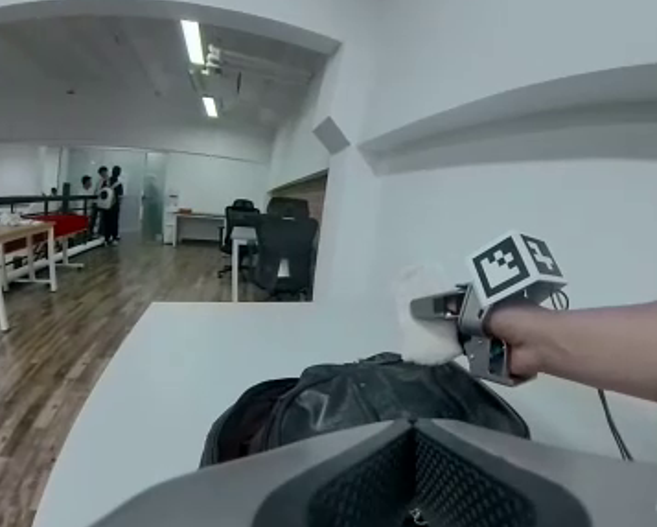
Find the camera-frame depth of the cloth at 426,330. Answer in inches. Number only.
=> 13.8
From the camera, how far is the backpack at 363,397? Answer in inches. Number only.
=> 13.5
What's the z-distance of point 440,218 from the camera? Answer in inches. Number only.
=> 42.0
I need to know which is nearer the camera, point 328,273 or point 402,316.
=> point 402,316
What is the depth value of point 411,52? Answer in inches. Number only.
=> 43.2
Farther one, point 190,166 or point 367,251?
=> point 190,166
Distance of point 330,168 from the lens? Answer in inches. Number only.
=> 75.9
